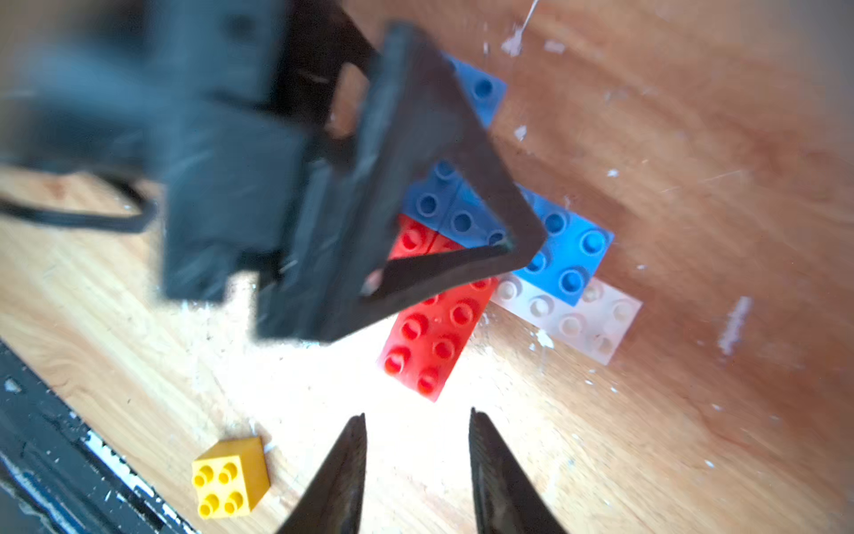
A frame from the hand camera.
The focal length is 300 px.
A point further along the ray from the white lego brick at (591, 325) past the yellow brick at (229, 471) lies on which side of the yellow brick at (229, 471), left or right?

Left.

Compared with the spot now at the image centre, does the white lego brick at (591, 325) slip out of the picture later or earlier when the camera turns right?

Later.

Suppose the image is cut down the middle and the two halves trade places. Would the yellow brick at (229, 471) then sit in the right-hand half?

Yes.

